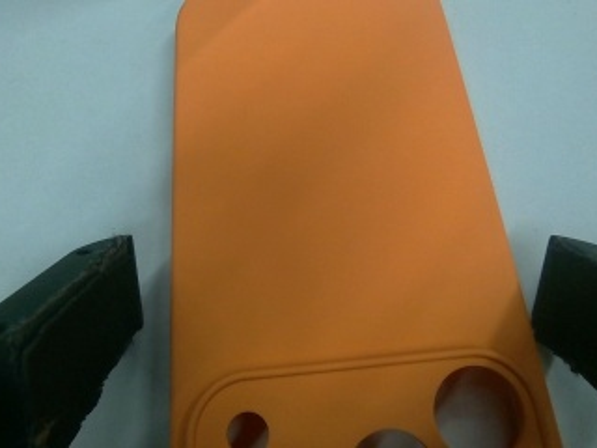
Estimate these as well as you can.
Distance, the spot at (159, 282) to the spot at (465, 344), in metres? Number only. 0.072
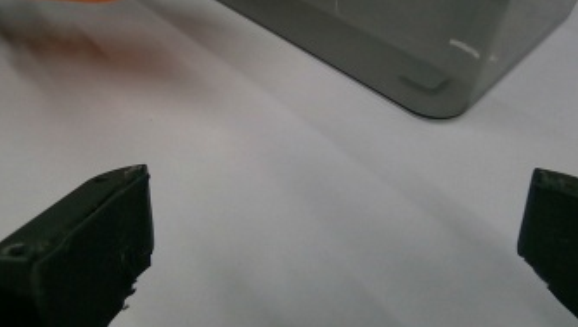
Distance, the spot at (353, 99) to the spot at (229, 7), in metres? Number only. 0.131
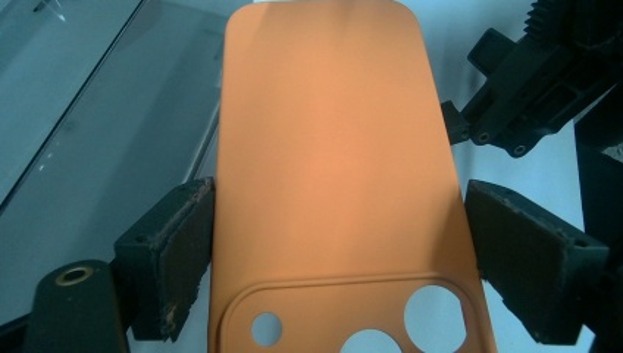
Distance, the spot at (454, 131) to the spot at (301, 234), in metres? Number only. 0.104
